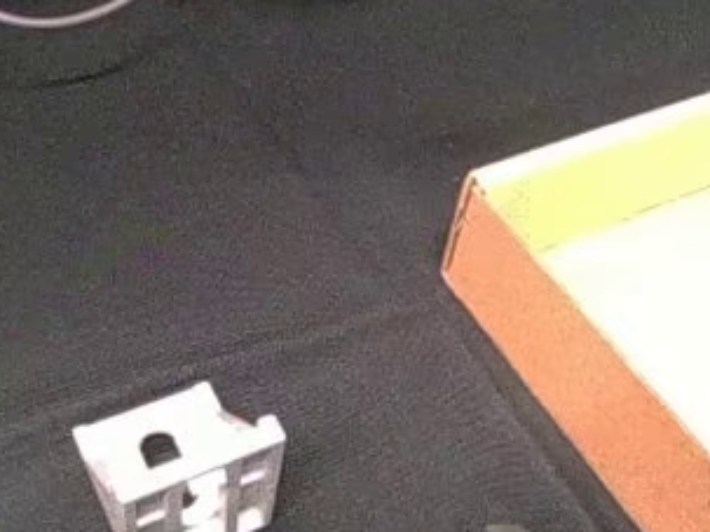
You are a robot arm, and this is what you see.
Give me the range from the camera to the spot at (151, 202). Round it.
About 11 inches.

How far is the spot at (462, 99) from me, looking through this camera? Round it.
Roughly 13 inches.

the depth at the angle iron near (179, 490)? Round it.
Roughly 7 inches from the viewpoint.

